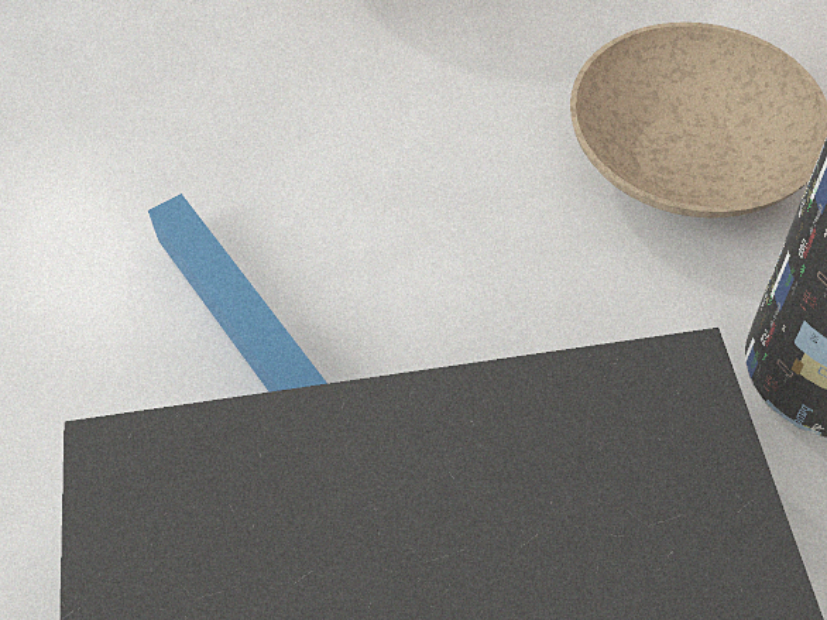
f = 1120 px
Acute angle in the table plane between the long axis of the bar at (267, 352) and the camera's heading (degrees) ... 32
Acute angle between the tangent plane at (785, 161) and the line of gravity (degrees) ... 53
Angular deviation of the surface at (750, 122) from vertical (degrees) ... 59
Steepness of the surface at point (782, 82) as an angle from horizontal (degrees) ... 52
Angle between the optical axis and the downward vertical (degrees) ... 35
